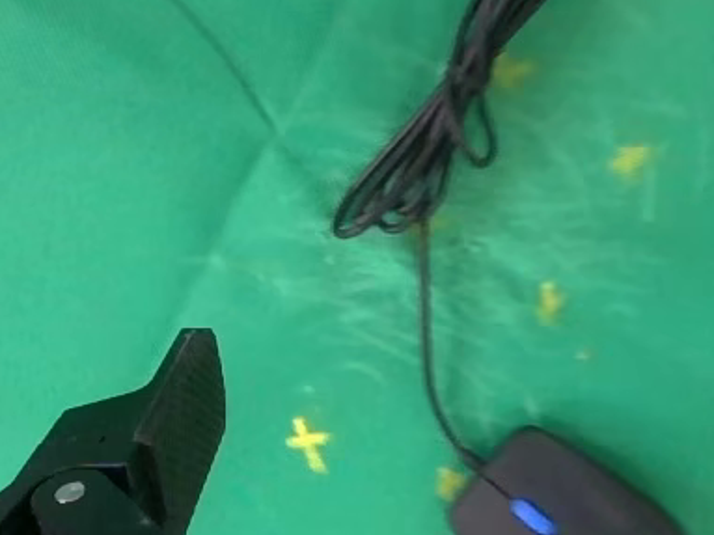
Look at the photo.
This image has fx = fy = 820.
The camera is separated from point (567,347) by 29.9 centimetres.
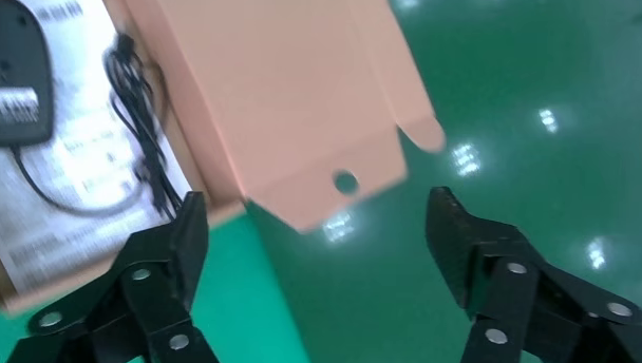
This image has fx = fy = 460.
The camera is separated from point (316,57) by 41.7 centimetres.
